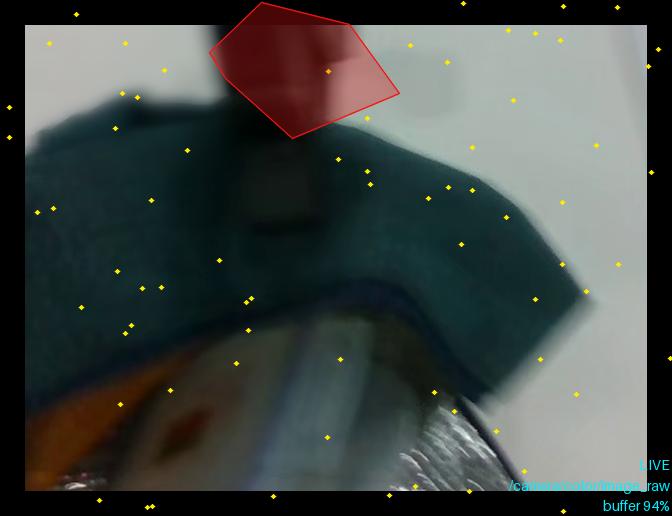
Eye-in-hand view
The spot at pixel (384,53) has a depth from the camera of 53.4cm.
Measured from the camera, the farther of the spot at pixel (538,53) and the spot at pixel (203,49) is the spot at pixel (538,53).
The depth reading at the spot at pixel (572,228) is 53.1cm.
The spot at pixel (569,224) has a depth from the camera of 53.2cm.
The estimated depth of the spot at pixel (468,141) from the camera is 53.0cm.
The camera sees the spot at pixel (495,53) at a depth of 57.1cm.
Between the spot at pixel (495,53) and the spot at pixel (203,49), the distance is 20.2cm.
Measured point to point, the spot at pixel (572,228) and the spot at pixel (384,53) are 16.1cm apart.
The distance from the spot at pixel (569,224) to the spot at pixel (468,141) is 8.2cm.
